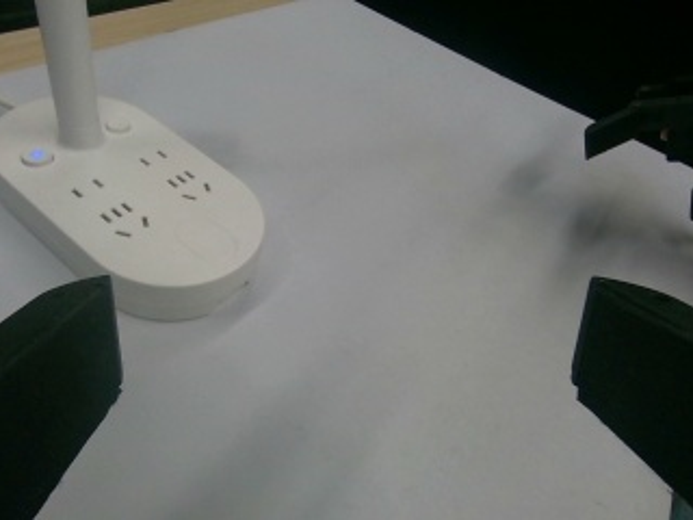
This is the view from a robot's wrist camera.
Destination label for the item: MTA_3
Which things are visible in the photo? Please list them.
White power strip with upright pole, table, dark gripper parts
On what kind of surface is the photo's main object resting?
It is resting on a plain, pale grey or white tabletop.
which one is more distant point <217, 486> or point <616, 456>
Point <616, 456>
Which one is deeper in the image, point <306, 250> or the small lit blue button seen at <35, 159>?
Point <306, 250>
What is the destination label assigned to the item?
MTA_3
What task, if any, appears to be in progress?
No clear task; the gripper is open and empty
